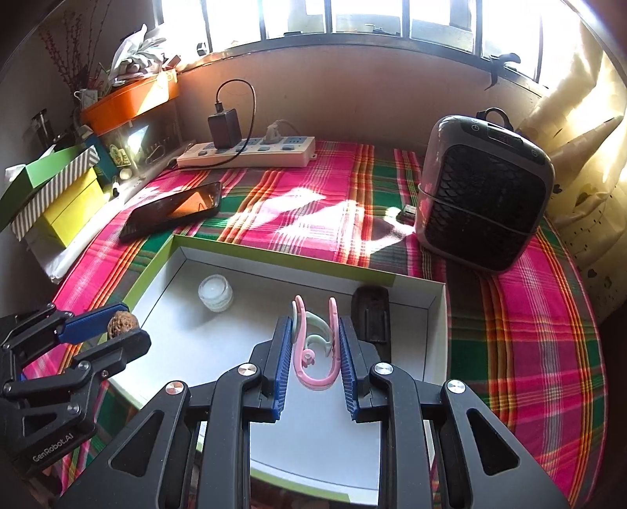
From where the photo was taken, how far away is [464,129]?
0.427 ft

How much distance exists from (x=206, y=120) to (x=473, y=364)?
0.667 m

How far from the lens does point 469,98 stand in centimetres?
28.7

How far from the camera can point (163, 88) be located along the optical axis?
348 mm

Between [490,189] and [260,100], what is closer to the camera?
[490,189]

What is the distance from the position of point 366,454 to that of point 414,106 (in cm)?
49.2

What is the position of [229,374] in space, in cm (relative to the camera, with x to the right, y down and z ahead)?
(-2.9, 3.9, 7.5)

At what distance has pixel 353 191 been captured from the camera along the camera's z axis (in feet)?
0.972

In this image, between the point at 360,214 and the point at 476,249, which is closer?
the point at 476,249

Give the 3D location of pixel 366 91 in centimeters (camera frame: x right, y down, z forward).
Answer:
(10.2, -31.6, 35.5)

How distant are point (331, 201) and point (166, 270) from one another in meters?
0.199

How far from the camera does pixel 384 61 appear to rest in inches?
11.88

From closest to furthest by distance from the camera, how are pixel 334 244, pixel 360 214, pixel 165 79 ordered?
pixel 334 244 → pixel 360 214 → pixel 165 79

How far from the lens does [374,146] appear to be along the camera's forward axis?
39.8cm

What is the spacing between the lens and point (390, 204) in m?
0.276

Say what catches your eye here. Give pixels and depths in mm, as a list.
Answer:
- box (306, 260): 177 mm
- white lid (216, 293): 180 mm
- walnut (122, 324): 110 mm

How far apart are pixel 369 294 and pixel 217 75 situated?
555 mm

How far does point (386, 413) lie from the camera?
6.3 cm
